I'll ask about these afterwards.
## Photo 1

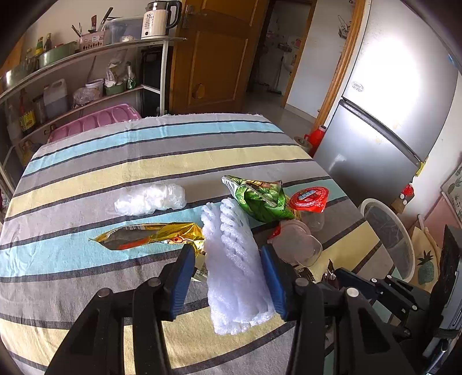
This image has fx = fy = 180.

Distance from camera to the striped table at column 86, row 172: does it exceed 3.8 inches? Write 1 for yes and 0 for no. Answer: 1
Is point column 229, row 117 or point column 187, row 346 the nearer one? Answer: point column 187, row 346
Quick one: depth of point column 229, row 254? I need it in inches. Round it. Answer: 4 inches
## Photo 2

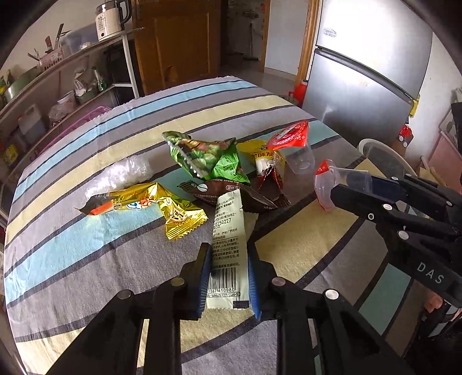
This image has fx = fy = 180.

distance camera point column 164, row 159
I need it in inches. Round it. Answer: 7 inches
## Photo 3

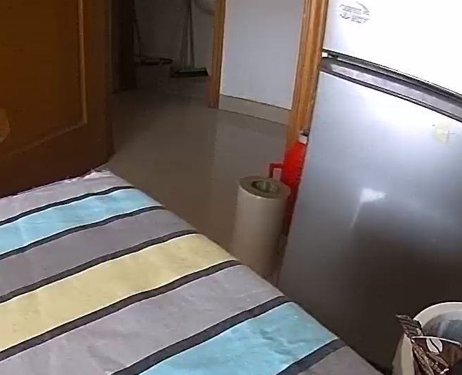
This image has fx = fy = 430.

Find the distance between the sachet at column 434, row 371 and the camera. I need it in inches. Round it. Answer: 6 inches
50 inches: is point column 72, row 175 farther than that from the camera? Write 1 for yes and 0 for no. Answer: 1
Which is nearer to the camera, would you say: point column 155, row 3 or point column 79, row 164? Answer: point column 79, row 164
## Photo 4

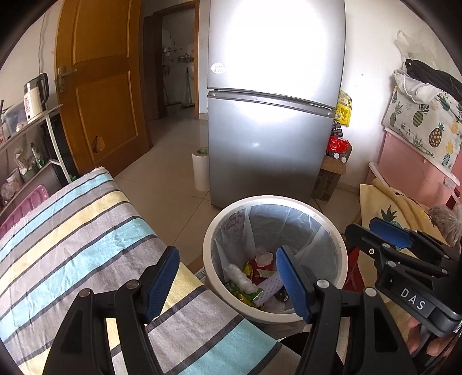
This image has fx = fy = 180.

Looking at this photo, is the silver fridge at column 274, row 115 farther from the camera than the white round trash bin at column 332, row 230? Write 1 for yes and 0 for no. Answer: 1
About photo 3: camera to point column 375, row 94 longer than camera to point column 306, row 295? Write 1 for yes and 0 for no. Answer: 0
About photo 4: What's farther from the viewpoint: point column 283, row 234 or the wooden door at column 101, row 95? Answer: the wooden door at column 101, row 95
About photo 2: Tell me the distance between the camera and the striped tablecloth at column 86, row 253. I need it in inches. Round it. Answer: 5 inches
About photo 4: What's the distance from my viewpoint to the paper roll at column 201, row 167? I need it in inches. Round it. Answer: 39 inches
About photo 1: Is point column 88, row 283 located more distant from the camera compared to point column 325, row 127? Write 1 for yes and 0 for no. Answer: 0
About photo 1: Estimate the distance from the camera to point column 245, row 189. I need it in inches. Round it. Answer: 6 inches
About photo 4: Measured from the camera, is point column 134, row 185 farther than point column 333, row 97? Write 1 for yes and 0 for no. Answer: 1
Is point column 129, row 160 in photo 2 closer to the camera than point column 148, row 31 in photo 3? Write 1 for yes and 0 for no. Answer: 1
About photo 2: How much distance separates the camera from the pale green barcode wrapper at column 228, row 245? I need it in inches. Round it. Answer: 4 inches
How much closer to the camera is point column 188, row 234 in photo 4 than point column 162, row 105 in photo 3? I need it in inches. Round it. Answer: 72 inches
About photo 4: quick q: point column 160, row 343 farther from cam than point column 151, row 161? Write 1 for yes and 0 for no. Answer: 0
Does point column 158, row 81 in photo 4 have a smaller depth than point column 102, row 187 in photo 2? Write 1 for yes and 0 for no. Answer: 0
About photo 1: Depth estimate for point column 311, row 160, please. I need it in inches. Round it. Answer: 13 inches
